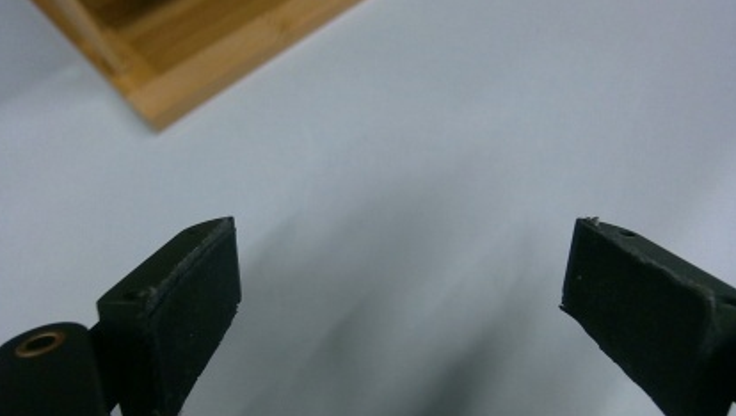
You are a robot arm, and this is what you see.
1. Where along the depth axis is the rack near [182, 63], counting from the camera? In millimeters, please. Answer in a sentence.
The camera sees the rack near [182, 63] at a depth of 191mm.
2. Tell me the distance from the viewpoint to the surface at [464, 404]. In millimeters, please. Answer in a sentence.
The distance between the lens and the surface at [464, 404] is 120mm.
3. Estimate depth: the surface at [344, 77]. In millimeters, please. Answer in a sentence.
The distance from the camera to the surface at [344, 77] is 188mm.
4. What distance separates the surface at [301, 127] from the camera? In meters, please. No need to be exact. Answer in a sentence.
In this image, the depth of the surface at [301, 127] is roughly 0.17m.
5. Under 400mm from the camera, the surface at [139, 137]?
yes
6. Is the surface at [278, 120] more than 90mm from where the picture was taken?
yes
